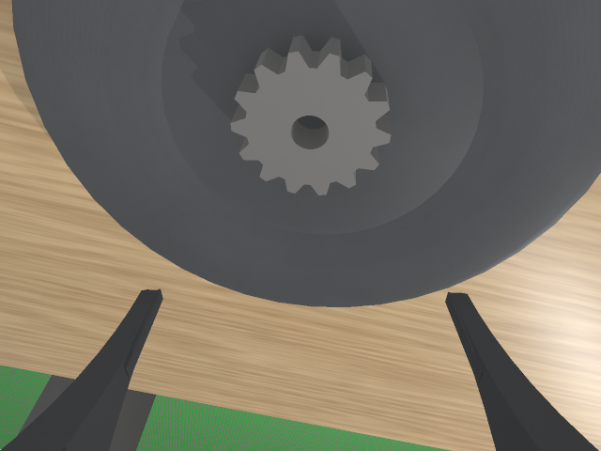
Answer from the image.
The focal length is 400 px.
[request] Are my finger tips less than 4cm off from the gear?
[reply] No.
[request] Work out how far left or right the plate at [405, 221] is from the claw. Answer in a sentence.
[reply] The arm's lateral step to align the jaws with the plate is 4.8cm to the right.
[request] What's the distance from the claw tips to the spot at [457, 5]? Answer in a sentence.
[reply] Distance from the claw tips to the spot at [457, 5] is estimated at 10.5cm.
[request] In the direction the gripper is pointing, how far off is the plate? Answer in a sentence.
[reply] The gripper's remaining advance to be level with the plate is 7.1cm.
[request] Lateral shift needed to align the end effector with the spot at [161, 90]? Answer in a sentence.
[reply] Relative to the jaws, the side-to-side position of the spot at [161, 90] is 5.7cm to the left.
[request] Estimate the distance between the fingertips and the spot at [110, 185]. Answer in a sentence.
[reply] The Euclidean distance from the gripper fingertips to the spot at [110, 185] is 11.4cm.
